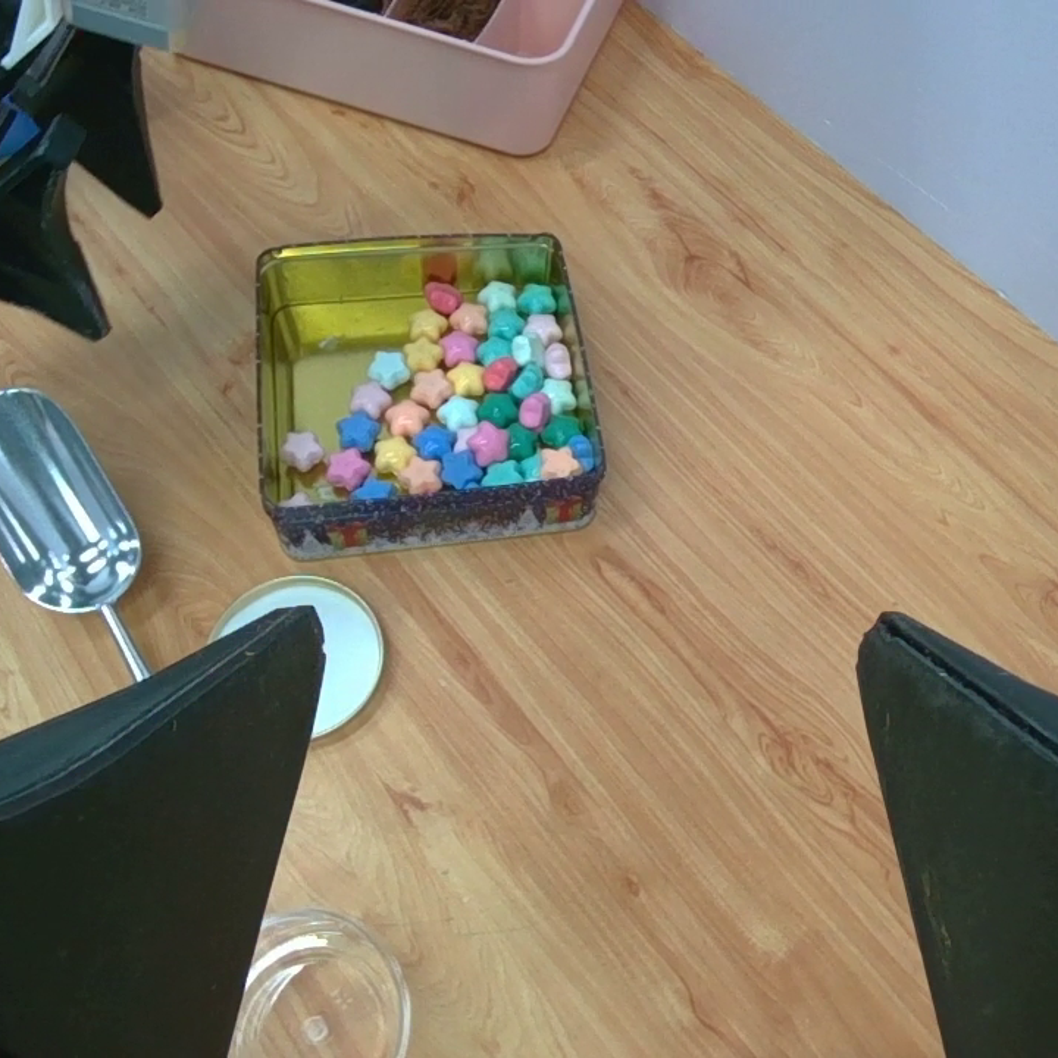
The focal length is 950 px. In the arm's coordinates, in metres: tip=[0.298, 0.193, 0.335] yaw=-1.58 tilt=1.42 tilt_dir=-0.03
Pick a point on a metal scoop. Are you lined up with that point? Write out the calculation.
Metal scoop: pixel (49, 509)
Spot straight below the gripper: (501, 930)
Offset right in the image ≈ -0.224 m
Offset up in the image ≈ 0.171 m
Image right, in the arm's axes = (cos(yaw), sin(yaw)) = (cos(-1.58), sin(-1.58)) = (-0.009, -1.000)
Image up, in the arm's axes = (-sin(yaw), cos(yaw)) = (1.000, -0.009)
Move = offset right · image right + offset up · image up = -0.224 · (-0.009, -1.000) + 0.171 · (1.000, -0.009) = (0.173, 0.222) m
Goal = tip + move = (0.298, 0.193) + (0.173, 0.222) = (0.471, 0.415) m
Length of the move = √(0.173² + 0.222²) = 0.281 m
Lined up (within 0.02 m)? 0.281 ≥ 0.02, so no
